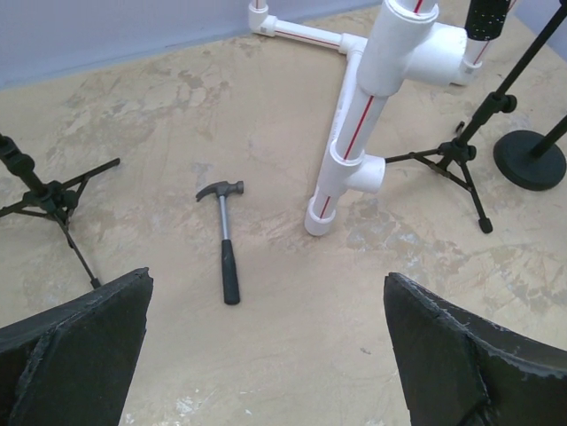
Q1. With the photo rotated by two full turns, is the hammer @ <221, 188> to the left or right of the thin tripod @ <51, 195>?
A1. Right

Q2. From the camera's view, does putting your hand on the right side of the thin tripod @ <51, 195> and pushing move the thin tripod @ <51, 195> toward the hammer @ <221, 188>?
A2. No

